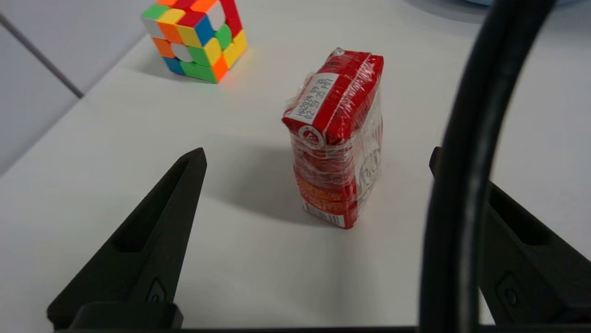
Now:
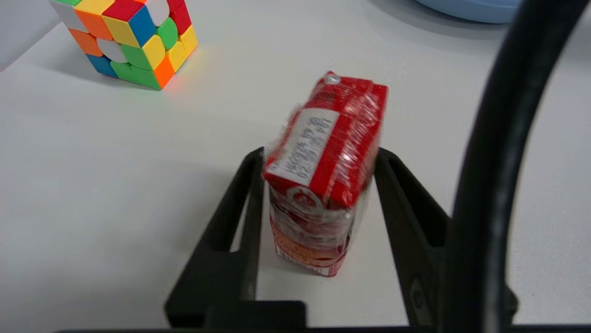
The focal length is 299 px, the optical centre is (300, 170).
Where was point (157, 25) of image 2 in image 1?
[215, 29]
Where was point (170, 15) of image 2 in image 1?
[225, 22]
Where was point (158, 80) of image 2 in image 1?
[215, 75]
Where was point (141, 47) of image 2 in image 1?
[203, 47]
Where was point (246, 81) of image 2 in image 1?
[287, 74]
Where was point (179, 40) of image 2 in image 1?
[232, 42]
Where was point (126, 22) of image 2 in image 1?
[192, 28]
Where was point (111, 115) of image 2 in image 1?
[179, 103]
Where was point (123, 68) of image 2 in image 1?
[189, 66]
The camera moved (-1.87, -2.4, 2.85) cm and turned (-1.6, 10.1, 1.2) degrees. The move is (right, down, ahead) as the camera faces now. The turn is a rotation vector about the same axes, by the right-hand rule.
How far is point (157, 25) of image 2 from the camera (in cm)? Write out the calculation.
In image 1: (215, 29)
Lens distortion: small
With the camera's turn undone = (215, 29) rotated by (1.6, -10.1, -1.2) degrees = (149, 11)
Shift in y = 11 - 25 = -14 px
Pixels from centre = 11 - 170 = -159 px
Depth = (focal length · move down - pixels from centre · move ahead) / shift = (299 · (-2.4) - (-159) · 2.85) / (-14) = (-717.6 - (-453.15)) / (-14) = -264.45 / (-14) = 18.9 cm
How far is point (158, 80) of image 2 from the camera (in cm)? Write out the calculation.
In image 1: (215, 75)
Lens distortion: small
With the camera's turn undone = (215, 75) rotated by (1.6, -10.1, -1.2) degrees = (151, 61)
Shift in y = 61 - 80 = -19 px
Pixels from centre = 61 - 170 = -109 px
Depth = (focal length · move down - pixels from centre · move ahead) / shift = (299 · (-2.4) - (-109) · 2.85) / (-19) = (-717.6 - (-310.65)) / (-19) = -406.95 / (-19) = 21.4 cm
